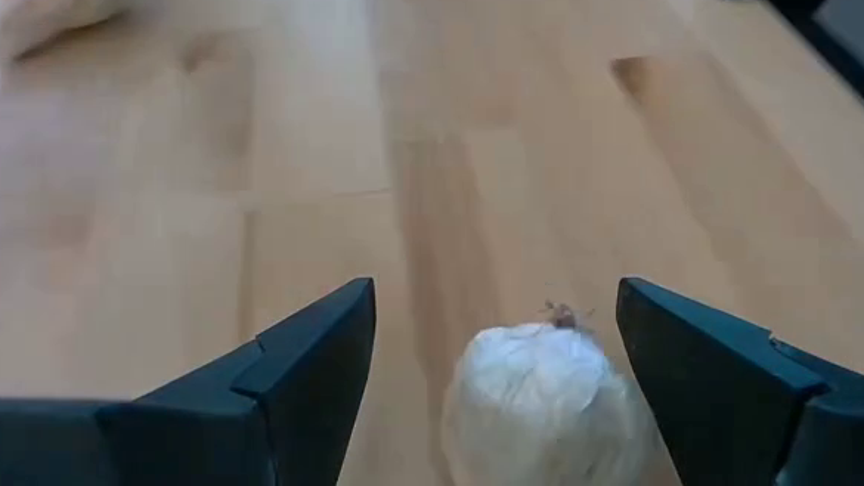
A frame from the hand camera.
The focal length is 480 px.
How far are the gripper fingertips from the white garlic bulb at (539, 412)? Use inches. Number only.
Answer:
1.2
